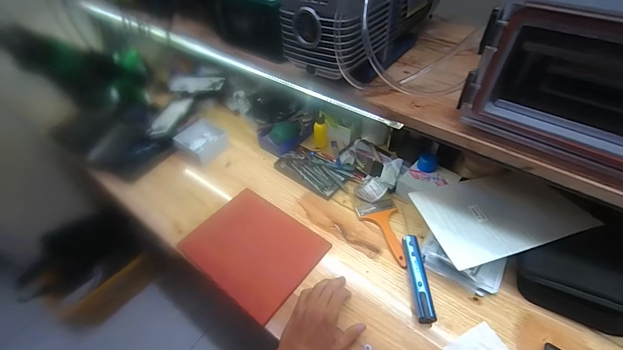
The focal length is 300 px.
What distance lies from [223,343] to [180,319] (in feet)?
0.62

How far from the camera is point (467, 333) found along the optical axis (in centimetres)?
48.8

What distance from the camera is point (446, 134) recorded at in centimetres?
38.9

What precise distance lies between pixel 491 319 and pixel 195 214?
0.60 metres

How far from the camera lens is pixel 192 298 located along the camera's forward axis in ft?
3.89

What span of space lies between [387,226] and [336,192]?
0.14 m

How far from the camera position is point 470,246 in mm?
507

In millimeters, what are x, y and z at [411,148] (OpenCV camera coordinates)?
(240, -63, 720)

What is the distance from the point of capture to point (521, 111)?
0.34 m

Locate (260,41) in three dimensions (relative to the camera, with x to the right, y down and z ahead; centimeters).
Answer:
(-8.3, -22.0, 49.5)

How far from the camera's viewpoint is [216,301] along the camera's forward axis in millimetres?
1199

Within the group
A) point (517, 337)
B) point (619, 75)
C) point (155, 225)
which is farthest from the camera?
point (155, 225)

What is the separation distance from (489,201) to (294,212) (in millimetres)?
388

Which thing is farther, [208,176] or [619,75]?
[208,176]

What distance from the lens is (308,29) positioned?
1.242ft

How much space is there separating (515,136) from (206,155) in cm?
66.7

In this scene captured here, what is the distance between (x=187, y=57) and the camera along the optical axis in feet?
2.95

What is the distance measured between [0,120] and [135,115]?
2.248ft

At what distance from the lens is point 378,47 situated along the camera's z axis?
0.44 metres

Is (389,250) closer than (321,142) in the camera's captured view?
Yes

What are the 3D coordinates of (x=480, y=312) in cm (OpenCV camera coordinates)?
(28.7, 23.3, 51.0)

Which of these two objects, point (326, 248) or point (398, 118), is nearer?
point (398, 118)

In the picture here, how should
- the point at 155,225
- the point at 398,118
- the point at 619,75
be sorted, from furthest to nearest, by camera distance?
1. the point at 155,225
2. the point at 398,118
3. the point at 619,75
